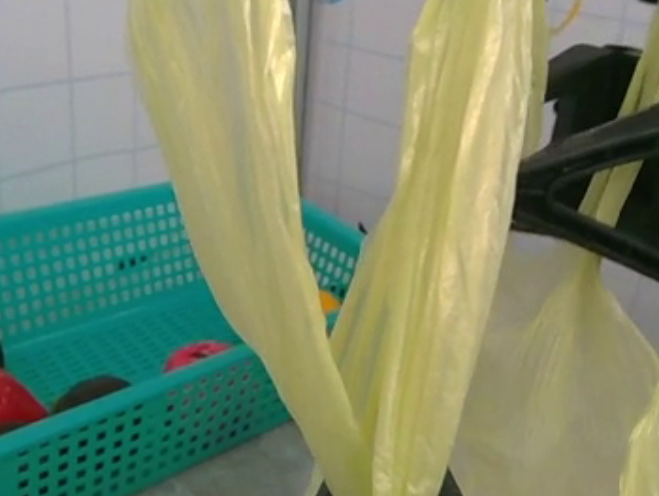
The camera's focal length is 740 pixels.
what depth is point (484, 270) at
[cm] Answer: approx. 7.2 centimeters
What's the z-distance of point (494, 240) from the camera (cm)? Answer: approx. 7.3 centimeters
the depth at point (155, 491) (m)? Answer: approx. 0.491 meters
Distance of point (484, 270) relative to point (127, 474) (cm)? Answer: approx. 43.8 centimeters
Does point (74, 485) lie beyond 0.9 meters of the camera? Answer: no
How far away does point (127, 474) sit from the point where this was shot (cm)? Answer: approx. 46.5 centimeters
